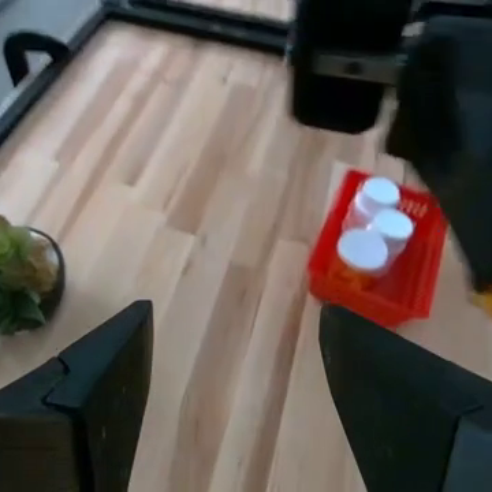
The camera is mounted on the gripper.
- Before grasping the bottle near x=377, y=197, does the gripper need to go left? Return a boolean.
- False
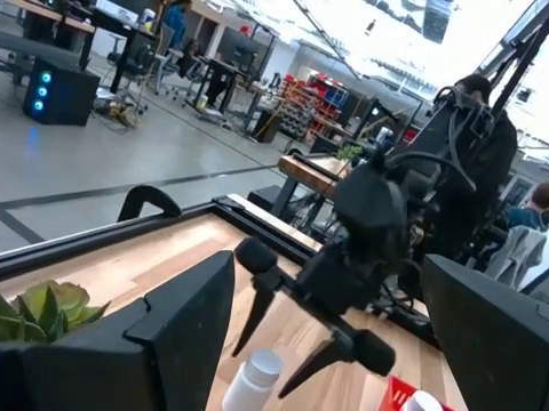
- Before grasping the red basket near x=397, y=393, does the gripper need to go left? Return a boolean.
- False
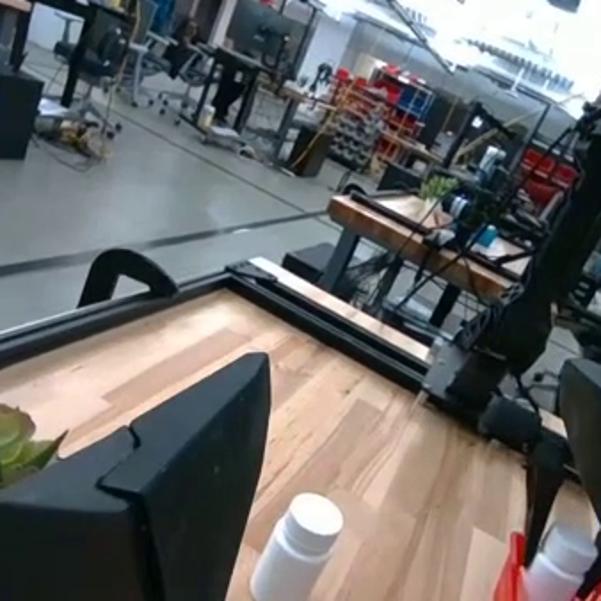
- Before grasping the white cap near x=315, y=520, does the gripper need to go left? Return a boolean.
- True
